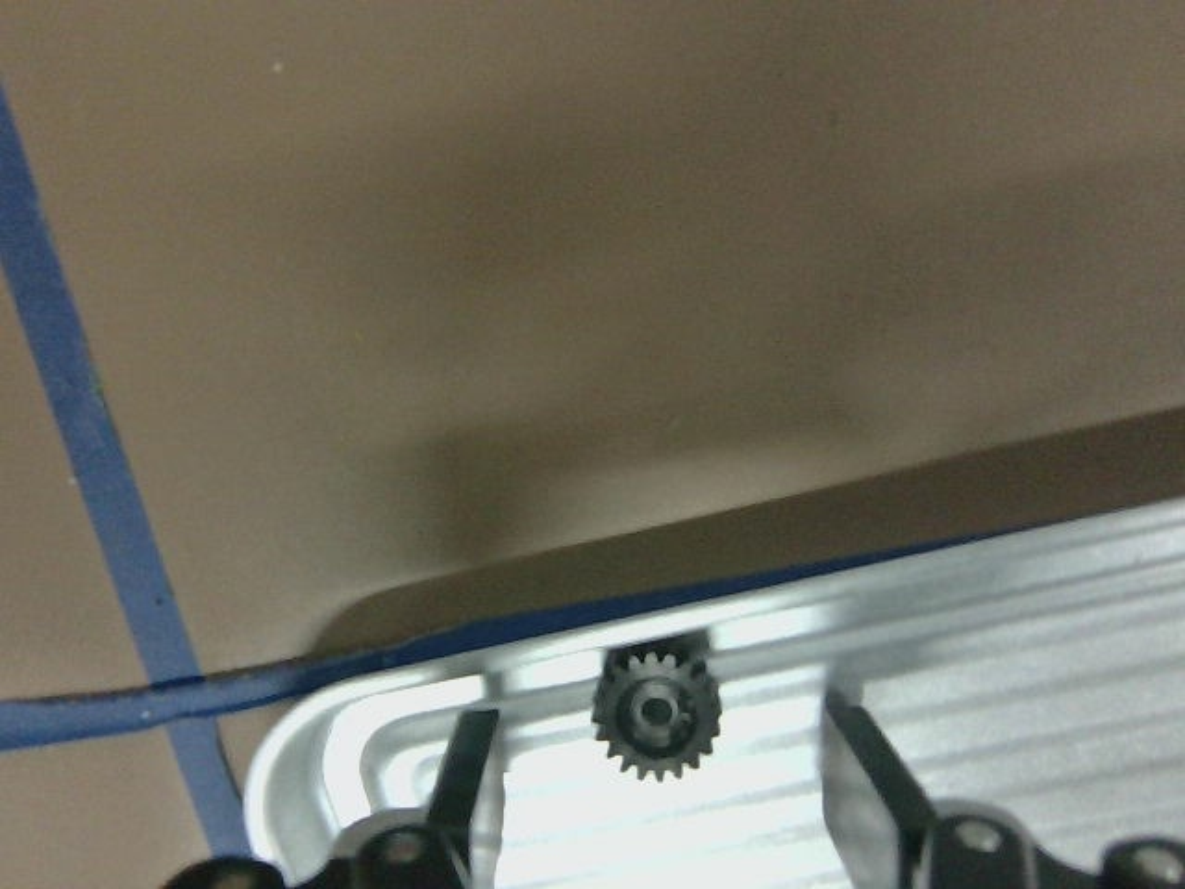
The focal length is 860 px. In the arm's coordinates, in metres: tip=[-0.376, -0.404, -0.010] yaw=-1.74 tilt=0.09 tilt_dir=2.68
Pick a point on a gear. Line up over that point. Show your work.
Gear: pixel (656, 704)
Spot straight below the gripper: (659, 754)
Offset right in the image ≈ -0.002 m
Offset up in the image ≈ 0.017 m
Image right, in the arm's axes = (cos(yaw), sin(yaw)) = (cos(-1.74), sin(-1.74)) = (-0.168, -0.986)
Image up, in the arm's axes = (-sin(yaw), cos(yaw)) = (0.986, -0.168)
Move = offset right × image right + offset up × image up = -0.002 × (-0.168, -0.986) + 0.017 × (0.986, -0.168) = (0.017, -0.001) m
Target = tip + move = (-0.376, -0.404) + (0.017, -0.001) = (-0.359, -0.405) m
Length of the move = √(0.017² + (-0.001)²) = 0.017 m
Already lined up (within 0.02 m)? 0.017 < 0.02, so yes
